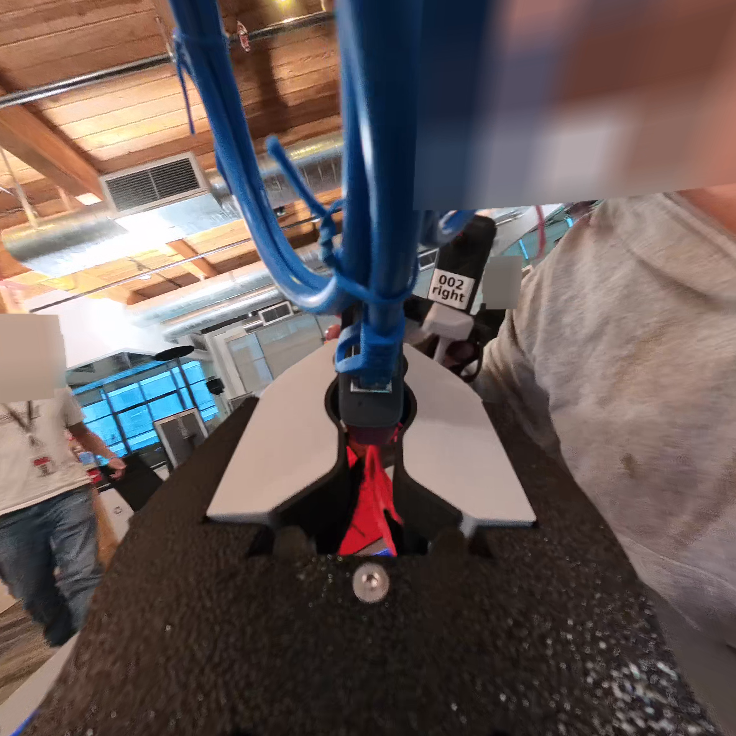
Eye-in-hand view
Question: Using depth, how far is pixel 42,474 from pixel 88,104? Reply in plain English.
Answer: That's roughly 254.0 cm.

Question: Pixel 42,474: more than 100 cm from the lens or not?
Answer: Yes

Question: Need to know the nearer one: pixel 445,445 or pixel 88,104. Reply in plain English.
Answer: That's pixel 445,445.

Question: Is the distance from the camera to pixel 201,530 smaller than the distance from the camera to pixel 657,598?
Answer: Yes

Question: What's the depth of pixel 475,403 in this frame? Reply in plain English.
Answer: About 9.3 cm from the camera.

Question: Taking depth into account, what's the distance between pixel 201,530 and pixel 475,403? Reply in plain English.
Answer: 7.6 cm or so.

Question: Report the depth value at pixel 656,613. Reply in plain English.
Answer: 22.3 cm from the camera.

